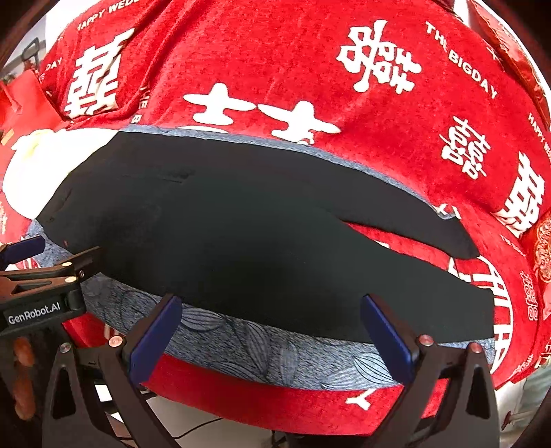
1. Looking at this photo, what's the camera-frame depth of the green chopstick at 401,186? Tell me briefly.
I don't see any green chopstick in this image.
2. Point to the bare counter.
The camera can't see the bare counter from here.
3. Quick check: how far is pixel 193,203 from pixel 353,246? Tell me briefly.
Estimated: 0.179 meters.
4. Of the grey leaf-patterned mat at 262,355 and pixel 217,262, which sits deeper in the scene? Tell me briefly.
Probably pixel 217,262.
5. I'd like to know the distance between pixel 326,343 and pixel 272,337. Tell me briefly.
Around 0.050 meters, point to point.
